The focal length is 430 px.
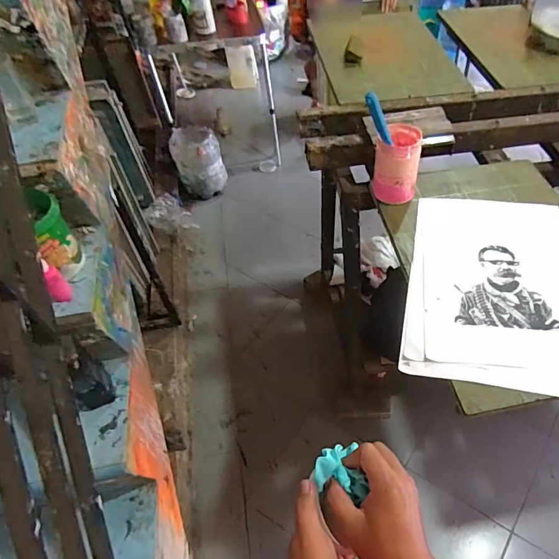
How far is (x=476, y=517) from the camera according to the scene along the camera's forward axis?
1.22 metres

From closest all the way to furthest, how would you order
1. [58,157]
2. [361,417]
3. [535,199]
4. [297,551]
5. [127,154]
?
[297,551] → [535,199] → [58,157] → [361,417] → [127,154]

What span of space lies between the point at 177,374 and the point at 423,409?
37.69 inches

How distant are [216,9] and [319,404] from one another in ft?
6.32

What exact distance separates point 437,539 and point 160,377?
1.14m

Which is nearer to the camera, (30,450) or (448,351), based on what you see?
(448,351)

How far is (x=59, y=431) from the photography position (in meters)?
0.89

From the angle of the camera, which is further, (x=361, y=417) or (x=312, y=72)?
(x=312, y=72)

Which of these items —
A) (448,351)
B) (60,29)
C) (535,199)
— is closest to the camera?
(448,351)

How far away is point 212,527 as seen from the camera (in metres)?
1.35

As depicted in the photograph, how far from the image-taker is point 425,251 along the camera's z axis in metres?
0.81

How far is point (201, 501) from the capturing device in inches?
55.16

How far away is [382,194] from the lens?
0.92 m

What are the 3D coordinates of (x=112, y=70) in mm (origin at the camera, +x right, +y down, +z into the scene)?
(-790, -1010, 2460)

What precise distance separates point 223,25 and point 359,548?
7.564ft

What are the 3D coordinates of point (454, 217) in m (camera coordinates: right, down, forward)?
(0.372, -0.125, 0.862)

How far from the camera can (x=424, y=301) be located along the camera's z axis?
73.1cm

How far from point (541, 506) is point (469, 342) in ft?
3.37

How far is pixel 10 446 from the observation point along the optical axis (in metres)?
0.71

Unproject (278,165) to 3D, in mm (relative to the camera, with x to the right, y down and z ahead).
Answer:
(31, -626, 2578)

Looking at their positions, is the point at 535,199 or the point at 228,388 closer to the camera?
the point at 535,199

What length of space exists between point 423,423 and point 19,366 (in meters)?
1.22

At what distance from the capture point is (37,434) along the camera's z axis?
0.80m
